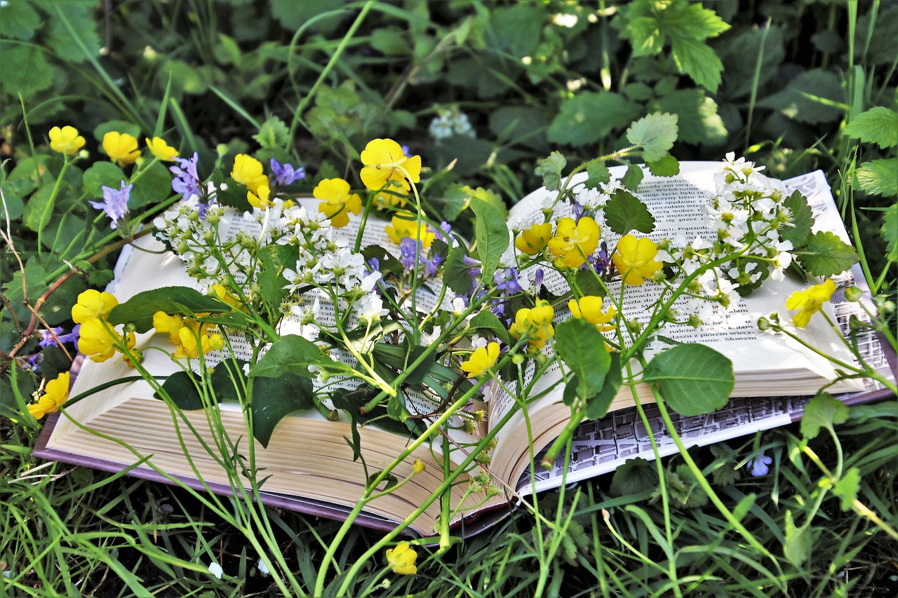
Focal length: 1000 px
Of the two, the open book and the serrated leaf at [591, 118], which is closest to the camera?
It looks like the open book is nearer.
Let's figure out how wide the yellow flower at [388, 165] is. In inches, please.
That'd be about 0.8 in.
Measure how far the yellow flower at [388, 165] and the open book at [324, 445] are from each other. In inches, please.
Just about 4.1 in.
So how far is the green leaf at [165, 304] from the serrated leaf at [591, 118]? In inches, please.
About 8.9 in, straight-line.
How big is the open book along its longest side? In inches, please.
It comes to about 12.1 in.
